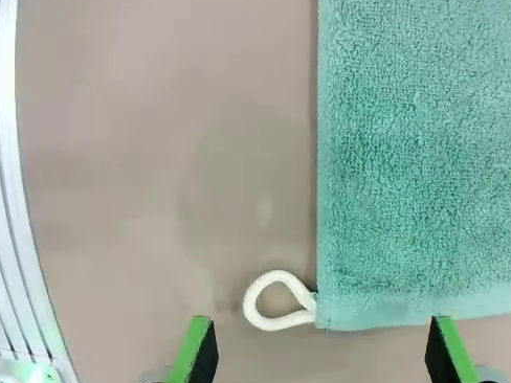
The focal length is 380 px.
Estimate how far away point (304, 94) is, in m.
0.130
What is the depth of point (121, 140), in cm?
13.1
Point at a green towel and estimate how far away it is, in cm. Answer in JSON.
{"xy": [481, 91], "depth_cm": 13.2}
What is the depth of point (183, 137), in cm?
13.3
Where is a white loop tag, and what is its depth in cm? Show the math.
Location: (304, 316)
Edges: (243, 308), (310, 292)
Apparent size = √((310 - 243)² + (308 - 292)²) = 69 px
Actual size ≈ 2.8 cm
Depth = focal length × actual size / apparent size = 380 × 2.8 / 69 = 15.4 cm
